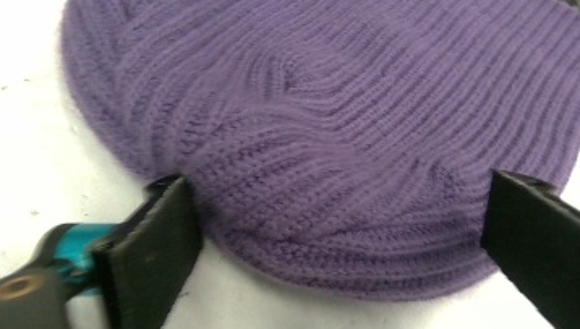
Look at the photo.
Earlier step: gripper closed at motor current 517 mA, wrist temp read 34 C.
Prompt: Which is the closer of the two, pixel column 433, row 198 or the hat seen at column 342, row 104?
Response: Pixel column 433, row 198.

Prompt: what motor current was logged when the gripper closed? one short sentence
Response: The logged motor current was 517 mA.

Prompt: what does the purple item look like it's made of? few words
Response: ribbed knit fabric, maybe wool or acrylic

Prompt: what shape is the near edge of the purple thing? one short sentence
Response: Its near edge is a rounded curve.

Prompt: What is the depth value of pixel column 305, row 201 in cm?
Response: About 9.8 cm.

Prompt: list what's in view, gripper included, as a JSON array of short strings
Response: ["purple ribbed knit item", "white surface", "black gripper fingers", "teal gripper part"]

